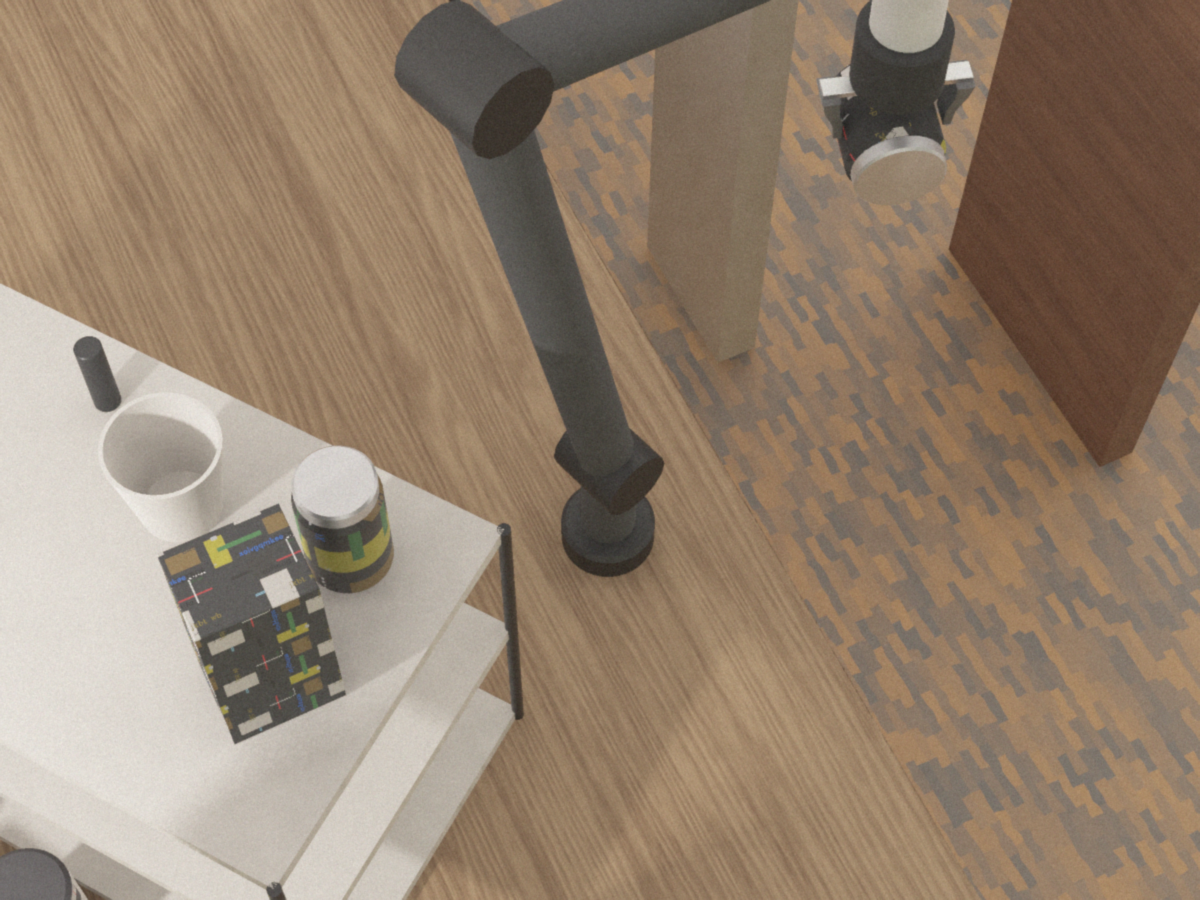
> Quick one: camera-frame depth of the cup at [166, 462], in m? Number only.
1.50
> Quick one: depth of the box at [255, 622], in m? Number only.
1.28
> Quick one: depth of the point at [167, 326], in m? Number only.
1.98
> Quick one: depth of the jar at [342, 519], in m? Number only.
1.37
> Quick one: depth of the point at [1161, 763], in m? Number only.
2.69
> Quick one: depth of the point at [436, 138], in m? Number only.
2.09
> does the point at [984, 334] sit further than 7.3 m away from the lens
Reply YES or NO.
NO
